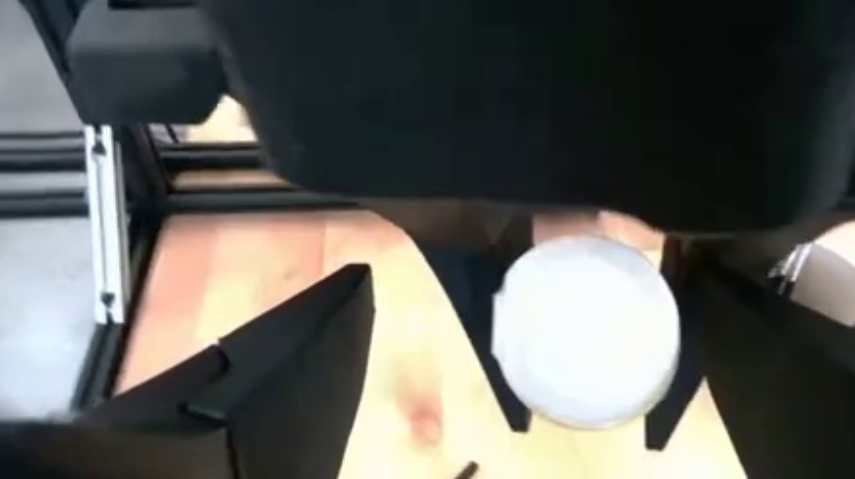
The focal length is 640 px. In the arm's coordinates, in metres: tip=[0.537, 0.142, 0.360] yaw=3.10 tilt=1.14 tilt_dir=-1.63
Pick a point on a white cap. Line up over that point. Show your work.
White cap: pixel (585, 315)
Where the gripper would land: (541, 294)
Offset right in the picture ~ 0.005 m
Offset up in the picture ~ -0.011 m
Picture right, in the arm's axes = (cos(yaw), sin(yaw)) = (cos(3.10), sin(3.10)) = (-0.999, 0.042)
Picture up, in the arm's axes = (-sin(yaw), cos(yaw)) = (-0.042, -0.999)
Move = offset right * picture right + offset up * picture up = 0.005 * (-0.999, 0.042) + (-0.011) * (-0.042, -0.999) = (-0.005, 0.011) m
New position = tip + move = (0.537, 0.142) + (-0.005, 0.011) = (0.532, 0.153) m
Length of the move = sqrt((-0.005)**2 + 0.011**2) = 0.012 m
Already lined up (within 0.02 m)? 0.012 < 0.02, so yes
